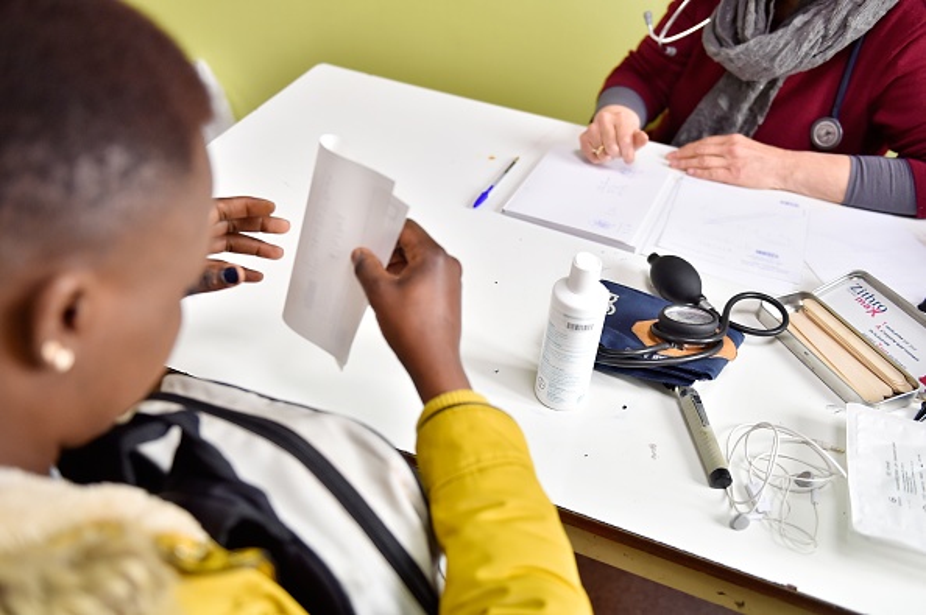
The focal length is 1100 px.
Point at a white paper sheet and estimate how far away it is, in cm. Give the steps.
Location: (334, 242)
Edges: (321, 347), (356, 164)
Size in the image = sqrt((356 - 321)^2 + (347 - 164)^2) = 186 px
Physical size: about 17.1 cm
Distance = focal length * physical size / size in the image = 1100 * 17.1 / 186 = 101.1 cm
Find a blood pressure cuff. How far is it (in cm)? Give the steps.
Location: (639, 335)
Edges: (607, 315), (717, 374)
Size in the image = sqrt((717 - 607)^2 + (374 - 315)^2) = 125 px
Physical size: about 12.9 cm
Distance = focal length * physical size / size in the image = 1100 * 12.9 / 125 = 113.5 cm
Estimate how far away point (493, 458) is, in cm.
85.1
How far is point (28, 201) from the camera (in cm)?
66.9
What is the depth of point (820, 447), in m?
1.03
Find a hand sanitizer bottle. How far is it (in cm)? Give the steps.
Location: (572, 335)
Edges: (555, 408), (590, 254)
Size in the image = sqrt((590 - 555)^2 + (408 - 254)^2) = 158 px
Physical size: about 14.4 cm
Distance = focal length * physical size / size in the image = 1100 * 14.4 / 158 = 100.3 cm
